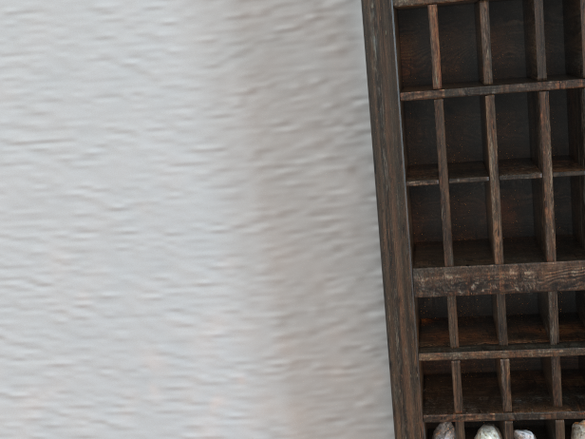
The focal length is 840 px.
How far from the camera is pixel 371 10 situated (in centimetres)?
38

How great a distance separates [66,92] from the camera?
0.48 metres

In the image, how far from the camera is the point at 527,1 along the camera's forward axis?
1.28ft

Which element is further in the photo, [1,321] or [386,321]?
[1,321]

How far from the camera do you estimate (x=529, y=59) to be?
40cm

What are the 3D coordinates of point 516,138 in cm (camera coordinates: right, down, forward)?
(12, -4, 43)

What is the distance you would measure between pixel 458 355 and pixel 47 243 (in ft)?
0.81

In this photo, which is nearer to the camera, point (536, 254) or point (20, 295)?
point (536, 254)

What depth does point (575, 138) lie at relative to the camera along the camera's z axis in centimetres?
40

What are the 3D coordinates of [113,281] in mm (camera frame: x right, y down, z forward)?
(-103, 36, 496)

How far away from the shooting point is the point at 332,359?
48cm

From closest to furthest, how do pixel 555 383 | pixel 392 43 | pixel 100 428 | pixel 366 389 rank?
pixel 392 43 → pixel 555 383 → pixel 366 389 → pixel 100 428

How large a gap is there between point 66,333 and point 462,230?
24 cm

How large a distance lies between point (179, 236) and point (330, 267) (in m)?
0.09

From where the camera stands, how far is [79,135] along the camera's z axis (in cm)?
48

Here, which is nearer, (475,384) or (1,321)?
(475,384)

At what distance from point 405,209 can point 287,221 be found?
0.10 metres

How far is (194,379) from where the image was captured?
497 millimetres

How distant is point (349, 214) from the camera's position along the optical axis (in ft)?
1.53

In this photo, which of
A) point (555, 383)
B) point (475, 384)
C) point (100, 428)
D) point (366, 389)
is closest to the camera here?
point (555, 383)

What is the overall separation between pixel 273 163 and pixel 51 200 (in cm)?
13

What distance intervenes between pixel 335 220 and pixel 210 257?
75 mm

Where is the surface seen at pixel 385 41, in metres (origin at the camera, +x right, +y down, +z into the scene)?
(0.04, -0.08, 0.38)
